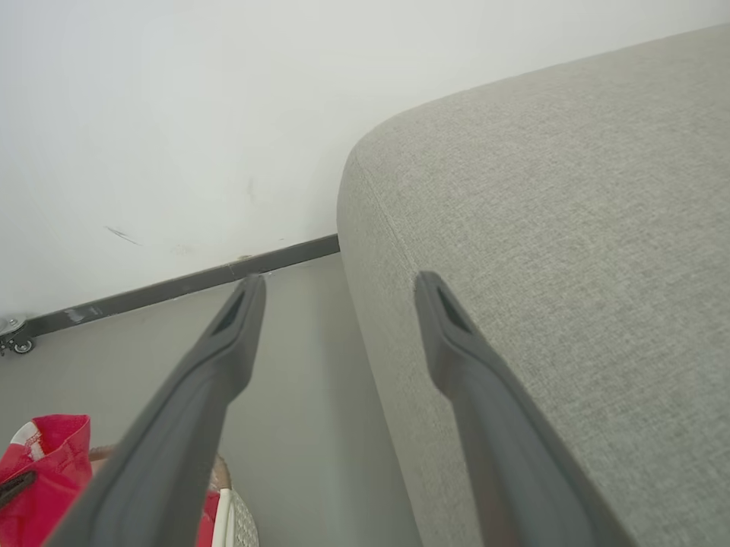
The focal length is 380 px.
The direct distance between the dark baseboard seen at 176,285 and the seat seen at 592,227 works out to 796 millimetres.
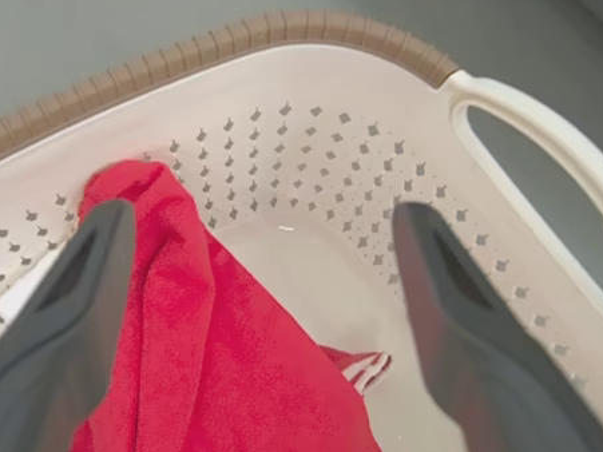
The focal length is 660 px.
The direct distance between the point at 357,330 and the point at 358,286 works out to 25 millimetres.
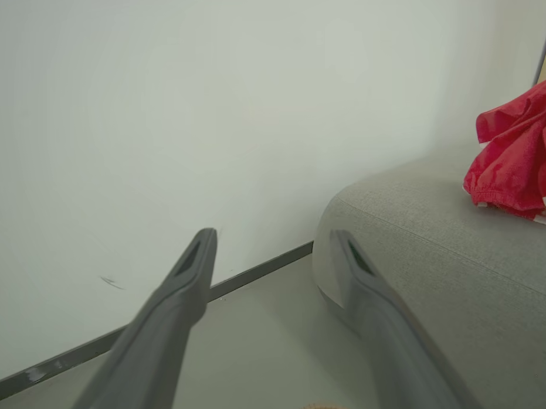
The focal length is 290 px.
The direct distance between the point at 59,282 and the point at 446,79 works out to 1330 millimetres.
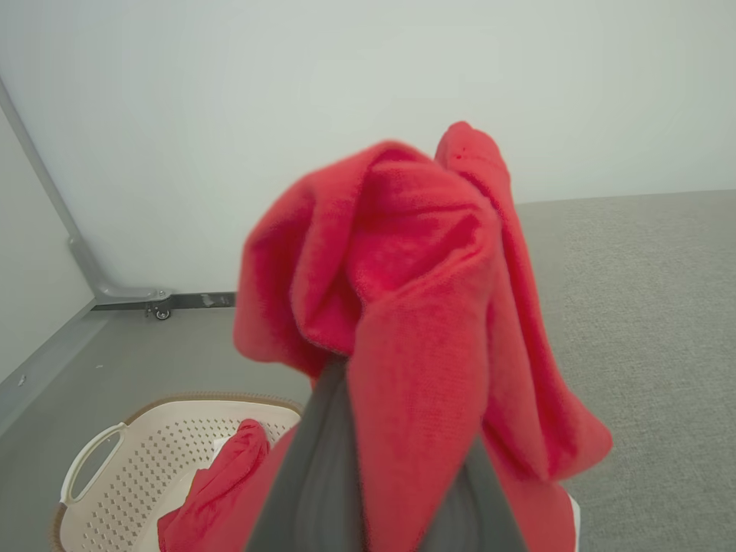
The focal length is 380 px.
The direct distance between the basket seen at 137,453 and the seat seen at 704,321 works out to 731 millimetres.
